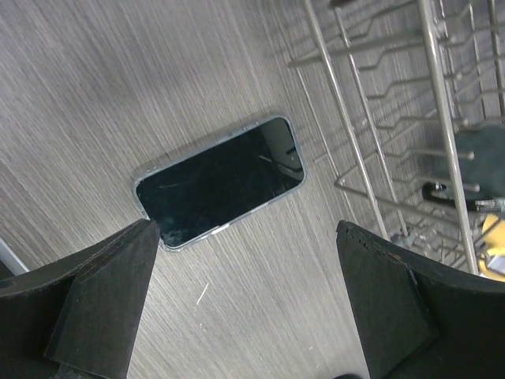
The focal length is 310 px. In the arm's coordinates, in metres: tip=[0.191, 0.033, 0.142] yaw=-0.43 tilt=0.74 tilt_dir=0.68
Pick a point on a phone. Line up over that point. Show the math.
Phone: pixel (211, 189)
Spot straight below the gripper: (190, 182)
Offset right in the image ≈ 0.018 m
Offset up in the image ≈ -0.007 m
Image right, in the arm's axes = (cos(yaw), sin(yaw)) = (cos(-0.43), sin(-0.43)) = (0.909, -0.417)
Image up, in the arm's axes = (-sin(yaw), cos(yaw)) = (0.417, 0.909)
Move = offset right × image right + offset up × image up = 0.018 × (0.909, -0.417) + (-0.007) × (0.417, 0.909) = (0.013, -0.014) m
Target = tip + move = (0.191, 0.033) + (0.013, -0.014) = (0.204, 0.019) m
Length of the move = √(0.013² + (-0.014)²) = 0.019 m
Lined up before the move (within 0.02 m)? 0.019 < 0.02, so yes
